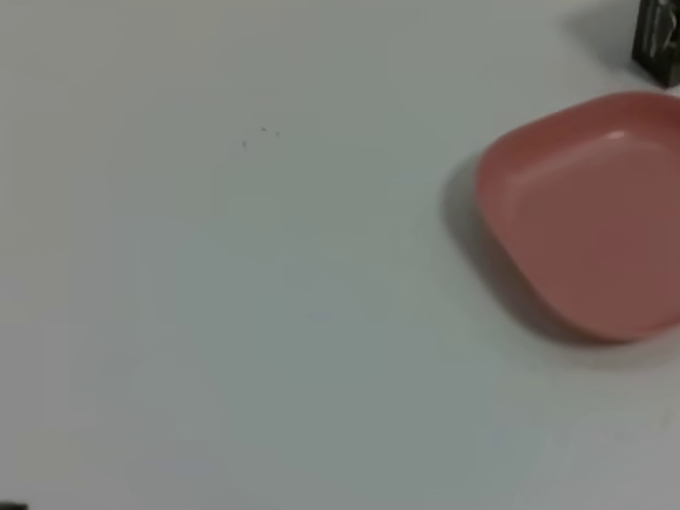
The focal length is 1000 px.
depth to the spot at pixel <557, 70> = 55.2 cm
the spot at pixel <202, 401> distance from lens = 41.8 cm
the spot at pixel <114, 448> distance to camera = 40.6 cm
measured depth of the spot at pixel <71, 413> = 41.9 cm
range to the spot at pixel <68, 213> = 49.7 cm
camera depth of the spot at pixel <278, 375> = 42.5 cm
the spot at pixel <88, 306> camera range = 45.7 cm
